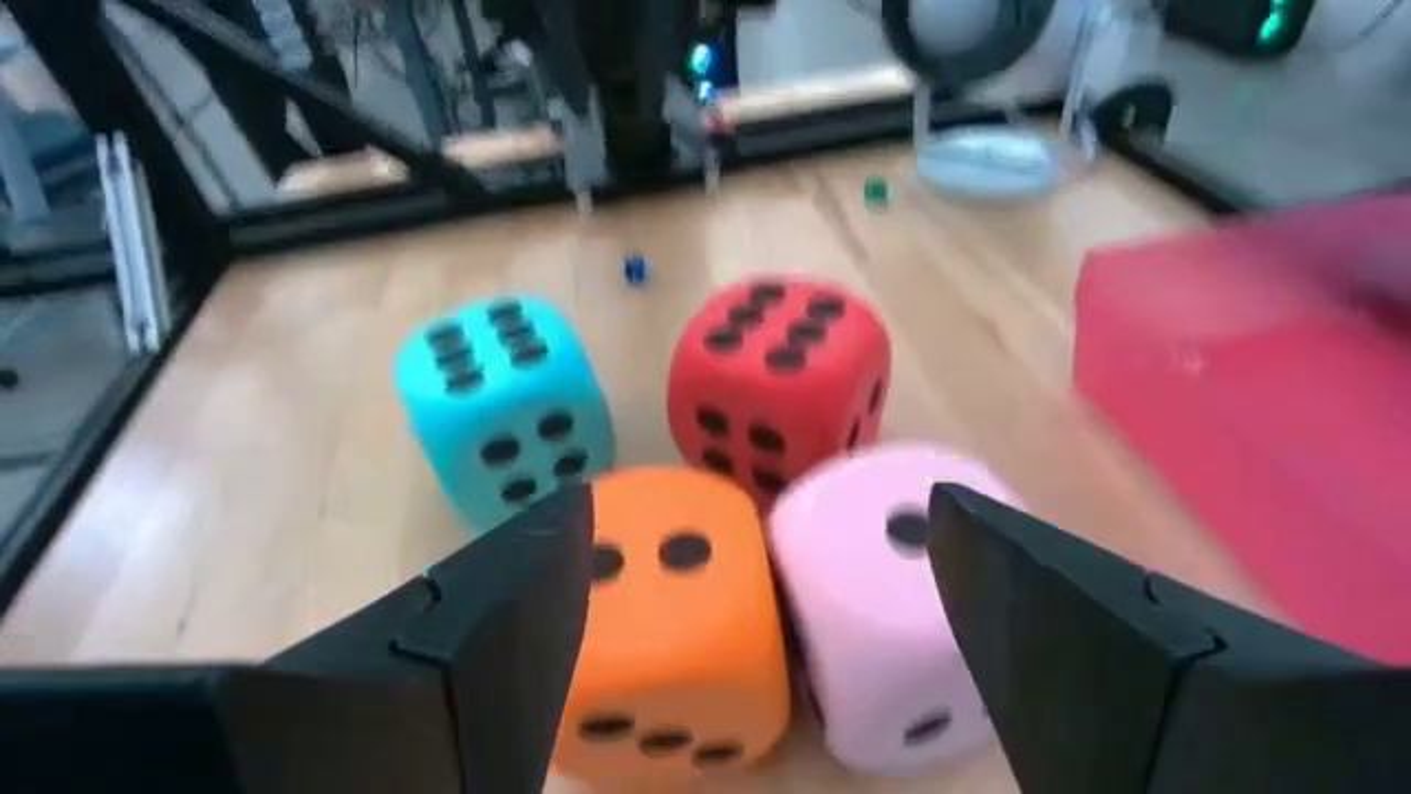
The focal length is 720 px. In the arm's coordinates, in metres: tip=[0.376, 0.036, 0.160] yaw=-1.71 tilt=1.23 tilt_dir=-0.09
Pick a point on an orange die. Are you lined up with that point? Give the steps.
Orange die: at (677, 695)
Where the gripper would land if lowered vertically: below the image
Error right in the image ≈ -0.032 m
Error up in the image ≈ 0.028 m
Image right, in the arm's axes = (cos(yaw), sin(yaw)) = (cos(-1.71), sin(-1.71)) = (-0.139, -0.990)
Image up, in the arm's axes = (-sin(yaw), cos(yaw)) = (0.990, -0.139)
Move = error right * image right + error up * image up = -0.032 * (-0.139, -0.990) + 0.028 * (0.990, -0.139) = (0.032, 0.028) m
Goal = tip + move = (0.376, 0.036) + (0.032, 0.028) = (0.408, 0.064) m
Length of the move = sqrt(0.032^2 + 0.028^2) = 0.043 m
Lined up (within 0.02 m)? 0.043 >= 0.02, so no
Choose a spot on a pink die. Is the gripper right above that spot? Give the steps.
Pink die: at (889, 676)
Where the gripper would land if lowered vertically: below the image
Error right in the image ≈ 0.027 m
Error up in the image ≈ 0.028 m
Image right, in the arm's axes = (cos(yaw), sin(yaw)) = (cos(-1.71), sin(-1.71)) = (-0.139, -0.990)
Image up, in the arm's axes = (-sin(yaw), cos(yaw)) = (0.990, -0.139)
Move = error right * image right + error up * image up = 0.027 * (-0.139, -0.990) + 0.028 * (0.990, -0.139) = (0.024, -0.031) m
Goal = tip + move = (0.376, 0.036) + (0.024, -0.031) = (0.400, 0.005) m
Length of the move = sqrt(0.024^2 + (-0.031)^2) = 0.039 m
Lined up (within 0.02 m)? 0.039 >= 0.02, so no
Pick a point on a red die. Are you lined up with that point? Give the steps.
Red die: at (781, 362)
Where the gripper would land if lowered vertically: below the image
Error right in the image ≈ 0.009 m
Error up in the image ≈ 0.155 m
Image right, in the arm's axes = (cos(yaw), sin(yaw)) = (cos(-1.71), sin(-1.71)) = (-0.139, -0.990)
Image up, in the arm's axes = (-sin(yaw), cos(yaw)) = (0.990, -0.139)
Move = error right * image right + error up * image up = 0.009 * (-0.139, -0.990) + 0.155 * (0.990, -0.139) = (0.152, -0.030) m
Goal = tip + move = (0.376, 0.036) + (0.152, -0.030) = (0.528, 0.006) m
Length of the move = sqrt(0.152^2 + (-0.030)^2) = 0.155 m
Lined up (within 0.02 m)? 0.155 >= 0.02, so no
